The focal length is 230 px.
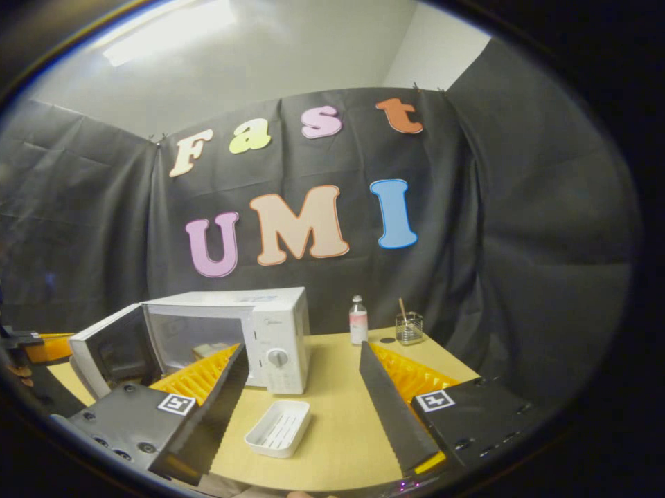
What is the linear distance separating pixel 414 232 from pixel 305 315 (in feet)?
1.887

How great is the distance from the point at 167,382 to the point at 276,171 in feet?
3.170

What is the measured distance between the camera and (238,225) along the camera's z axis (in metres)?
0.884

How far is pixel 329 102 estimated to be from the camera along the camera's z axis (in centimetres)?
95.3

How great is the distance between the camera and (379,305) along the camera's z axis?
85.8cm

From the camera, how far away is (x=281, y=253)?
0.867 m

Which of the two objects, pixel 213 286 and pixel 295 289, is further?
pixel 213 286

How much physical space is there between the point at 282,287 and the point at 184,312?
0.477 metres

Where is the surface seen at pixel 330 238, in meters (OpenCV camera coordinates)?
(-0.009, -0.048, 0.873)

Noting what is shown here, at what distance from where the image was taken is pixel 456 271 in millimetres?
850

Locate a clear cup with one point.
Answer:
(410, 326)

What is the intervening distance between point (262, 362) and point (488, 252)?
95.6 cm

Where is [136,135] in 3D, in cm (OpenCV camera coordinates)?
(-117.4, -83.2, 78.3)

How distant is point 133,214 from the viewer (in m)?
0.810

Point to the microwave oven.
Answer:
[231,332]

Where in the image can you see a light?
(169, 31)

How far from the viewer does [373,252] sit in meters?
0.868

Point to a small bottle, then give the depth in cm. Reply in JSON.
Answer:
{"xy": [358, 320], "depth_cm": 72.4}

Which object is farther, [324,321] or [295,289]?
[324,321]

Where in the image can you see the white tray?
(278,428)

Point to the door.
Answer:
(111, 350)

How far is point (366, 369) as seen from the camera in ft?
0.412

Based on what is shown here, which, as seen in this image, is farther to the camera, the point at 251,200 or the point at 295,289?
the point at 251,200
